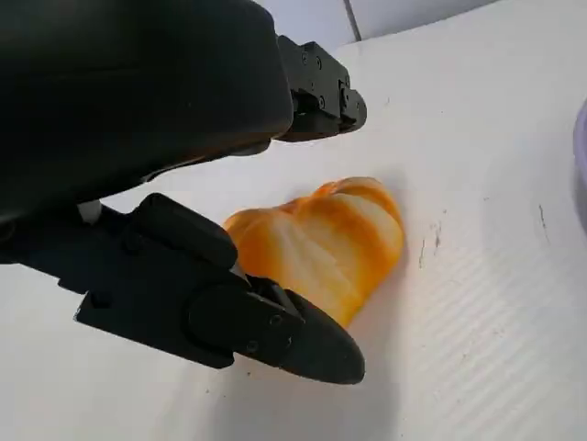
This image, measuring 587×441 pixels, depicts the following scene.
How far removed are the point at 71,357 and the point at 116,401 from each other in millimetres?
68

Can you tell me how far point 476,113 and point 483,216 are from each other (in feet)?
0.329

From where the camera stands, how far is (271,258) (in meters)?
0.139

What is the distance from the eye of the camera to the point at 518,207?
17.8cm

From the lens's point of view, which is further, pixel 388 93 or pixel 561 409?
pixel 388 93

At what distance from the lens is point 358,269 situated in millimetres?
156

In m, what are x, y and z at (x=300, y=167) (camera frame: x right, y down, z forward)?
(0.002, -0.044, 0.292)

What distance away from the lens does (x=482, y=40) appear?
317 mm

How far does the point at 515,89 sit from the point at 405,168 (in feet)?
0.327

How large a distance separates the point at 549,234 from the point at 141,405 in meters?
0.215

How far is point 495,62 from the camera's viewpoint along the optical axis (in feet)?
0.928

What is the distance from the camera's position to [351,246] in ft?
0.512

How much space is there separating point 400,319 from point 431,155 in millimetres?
121

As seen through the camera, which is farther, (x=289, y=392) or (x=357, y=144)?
(x=357, y=144)

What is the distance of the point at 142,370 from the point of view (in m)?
0.202

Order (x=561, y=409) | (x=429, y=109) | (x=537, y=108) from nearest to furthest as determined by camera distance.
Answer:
(x=561, y=409)
(x=537, y=108)
(x=429, y=109)

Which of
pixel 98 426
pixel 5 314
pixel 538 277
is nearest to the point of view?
pixel 538 277

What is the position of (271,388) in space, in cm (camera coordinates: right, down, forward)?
(-1.2, 7.5, 16.2)

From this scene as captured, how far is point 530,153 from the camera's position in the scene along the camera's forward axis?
0.660 ft

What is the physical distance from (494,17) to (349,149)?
0.210 m

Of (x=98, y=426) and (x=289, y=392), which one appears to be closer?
(x=289, y=392)

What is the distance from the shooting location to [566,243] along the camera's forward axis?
0.509 ft

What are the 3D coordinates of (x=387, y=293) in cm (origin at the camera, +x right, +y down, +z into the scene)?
(4.3, 3.4, 17.4)
